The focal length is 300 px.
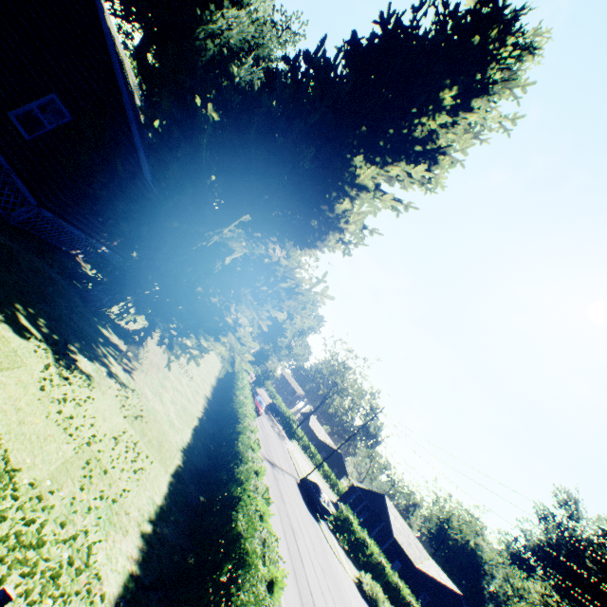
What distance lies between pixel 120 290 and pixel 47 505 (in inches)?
337

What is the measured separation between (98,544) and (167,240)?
843cm

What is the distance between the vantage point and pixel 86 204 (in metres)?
10.9

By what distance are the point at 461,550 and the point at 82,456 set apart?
76024 millimetres

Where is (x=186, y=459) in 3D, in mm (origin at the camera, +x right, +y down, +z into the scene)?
(-3935, 5241, 10195)

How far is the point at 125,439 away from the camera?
773cm

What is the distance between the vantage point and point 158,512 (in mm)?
7008

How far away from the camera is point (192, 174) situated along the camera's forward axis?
335 inches

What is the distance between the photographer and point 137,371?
11.4 m

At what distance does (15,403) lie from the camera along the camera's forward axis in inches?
212

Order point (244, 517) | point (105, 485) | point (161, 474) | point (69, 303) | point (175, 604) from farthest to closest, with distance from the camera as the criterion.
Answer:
1. point (69, 303)
2. point (161, 474)
3. point (244, 517)
4. point (105, 485)
5. point (175, 604)

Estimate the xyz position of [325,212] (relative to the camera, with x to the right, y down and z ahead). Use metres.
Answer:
(0.87, -3.53, 11.83)

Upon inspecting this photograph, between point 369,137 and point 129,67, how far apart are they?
10.8 m

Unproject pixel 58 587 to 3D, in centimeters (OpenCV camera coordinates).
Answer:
(-324, 375, 401)

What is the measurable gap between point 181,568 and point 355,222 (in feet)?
37.3

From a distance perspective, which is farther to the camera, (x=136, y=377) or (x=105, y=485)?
(x=136, y=377)

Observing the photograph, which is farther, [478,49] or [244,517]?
[478,49]

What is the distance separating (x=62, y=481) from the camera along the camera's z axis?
5191 mm

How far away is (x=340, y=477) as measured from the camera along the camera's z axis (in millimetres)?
74250

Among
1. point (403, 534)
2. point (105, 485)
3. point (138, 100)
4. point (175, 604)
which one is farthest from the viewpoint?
point (403, 534)

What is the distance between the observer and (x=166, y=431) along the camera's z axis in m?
10.2

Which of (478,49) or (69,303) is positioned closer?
(69,303)

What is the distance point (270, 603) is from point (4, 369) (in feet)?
20.5
